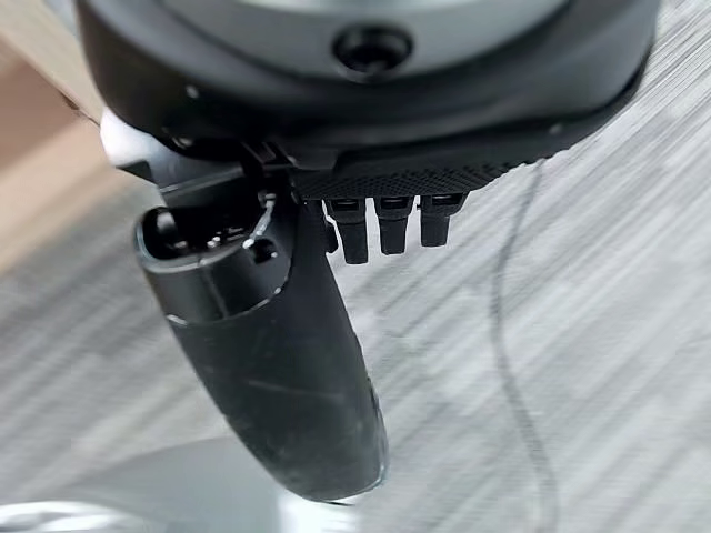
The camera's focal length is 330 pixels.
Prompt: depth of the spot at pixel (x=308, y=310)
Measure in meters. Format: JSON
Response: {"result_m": 0.075}

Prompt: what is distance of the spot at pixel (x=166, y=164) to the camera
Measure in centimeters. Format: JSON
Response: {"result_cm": 6.2}

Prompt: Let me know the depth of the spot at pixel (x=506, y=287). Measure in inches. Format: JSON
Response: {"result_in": 23.0}

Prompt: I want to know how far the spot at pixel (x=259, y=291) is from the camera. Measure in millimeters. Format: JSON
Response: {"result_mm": 67}

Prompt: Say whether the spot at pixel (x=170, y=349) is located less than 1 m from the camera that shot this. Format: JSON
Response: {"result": true}

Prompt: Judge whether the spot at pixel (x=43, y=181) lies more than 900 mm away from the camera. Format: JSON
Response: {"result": false}

